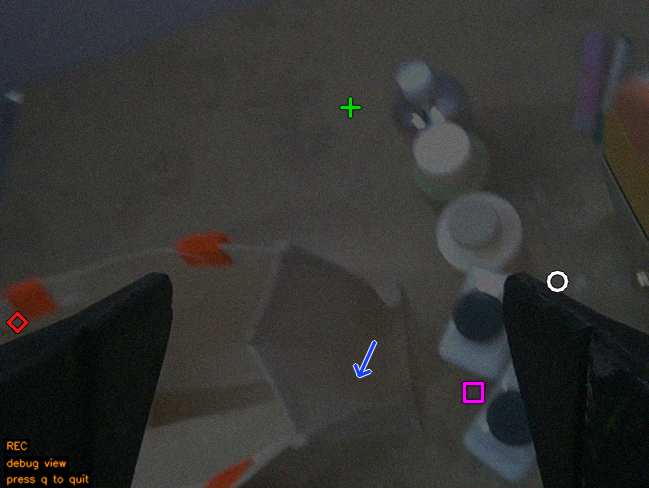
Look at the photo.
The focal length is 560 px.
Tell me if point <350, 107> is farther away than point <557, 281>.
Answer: Yep.
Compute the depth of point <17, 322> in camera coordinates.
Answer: Point <17, 322> is at a depth of 49.3 centimeters.
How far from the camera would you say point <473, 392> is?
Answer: Looking through the camera, point <473, 392> is about 54.0 centimeters away.
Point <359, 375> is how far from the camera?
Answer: Looking through the camera, point <359, 375> is about 47.5 centimeters away.
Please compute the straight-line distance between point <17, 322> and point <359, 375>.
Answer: Point <17, 322> and point <359, 375> sit about 30.1 centimeters from each other.
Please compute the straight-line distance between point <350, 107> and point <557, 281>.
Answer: The distance from point <350, 107> to point <557, 281> is 32.9 centimeters.
